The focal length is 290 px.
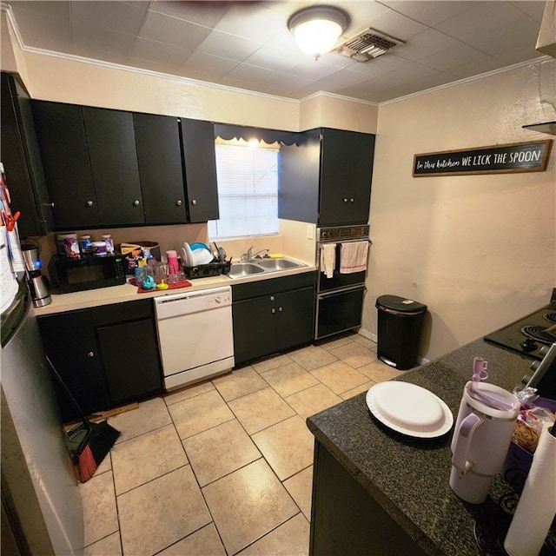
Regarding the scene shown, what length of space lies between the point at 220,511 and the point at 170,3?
8.29 ft

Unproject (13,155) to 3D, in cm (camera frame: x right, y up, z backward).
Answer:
(-151, 70, -168)

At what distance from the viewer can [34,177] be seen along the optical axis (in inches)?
69.7

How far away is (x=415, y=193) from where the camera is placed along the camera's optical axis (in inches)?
106

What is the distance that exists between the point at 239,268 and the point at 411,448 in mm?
2457

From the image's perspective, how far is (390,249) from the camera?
9.98 feet

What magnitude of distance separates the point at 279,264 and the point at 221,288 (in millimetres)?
994

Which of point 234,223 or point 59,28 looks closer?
point 59,28

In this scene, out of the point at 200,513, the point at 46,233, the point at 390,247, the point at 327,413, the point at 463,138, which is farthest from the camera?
the point at 390,247

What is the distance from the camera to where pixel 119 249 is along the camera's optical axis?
248 cm

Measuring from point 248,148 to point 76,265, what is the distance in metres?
1.96

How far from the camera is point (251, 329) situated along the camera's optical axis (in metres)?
2.75

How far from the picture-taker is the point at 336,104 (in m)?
2.68

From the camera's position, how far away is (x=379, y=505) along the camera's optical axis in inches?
31.5

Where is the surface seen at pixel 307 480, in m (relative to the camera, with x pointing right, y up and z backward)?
(0.17, -1.19, -1.72)

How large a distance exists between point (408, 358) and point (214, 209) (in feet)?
7.48

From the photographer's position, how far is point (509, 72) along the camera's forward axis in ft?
6.55

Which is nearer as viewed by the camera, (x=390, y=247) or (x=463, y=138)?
(x=463, y=138)

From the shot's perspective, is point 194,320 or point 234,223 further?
point 234,223

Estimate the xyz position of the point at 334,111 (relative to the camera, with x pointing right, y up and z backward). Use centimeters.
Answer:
(52, 153, -269)

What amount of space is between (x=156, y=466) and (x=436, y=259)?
2.68 m

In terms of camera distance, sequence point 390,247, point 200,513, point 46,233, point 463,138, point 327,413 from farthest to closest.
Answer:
point 390,247 → point 463,138 → point 46,233 → point 200,513 → point 327,413

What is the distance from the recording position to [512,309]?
7.23ft
